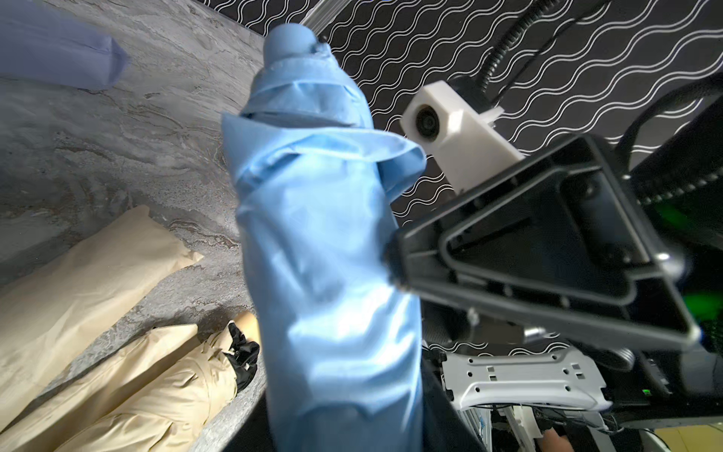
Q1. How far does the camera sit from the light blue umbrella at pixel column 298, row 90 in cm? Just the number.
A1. 8.7

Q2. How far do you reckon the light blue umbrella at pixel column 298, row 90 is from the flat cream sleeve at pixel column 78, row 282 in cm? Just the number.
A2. 22.5

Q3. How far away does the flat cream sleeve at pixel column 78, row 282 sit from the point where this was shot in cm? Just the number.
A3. 18.5

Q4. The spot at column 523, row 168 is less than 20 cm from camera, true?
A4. yes

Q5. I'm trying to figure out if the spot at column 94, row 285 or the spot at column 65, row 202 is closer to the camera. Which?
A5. spot at column 94, row 285

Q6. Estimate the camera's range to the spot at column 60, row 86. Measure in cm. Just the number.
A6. 25.8

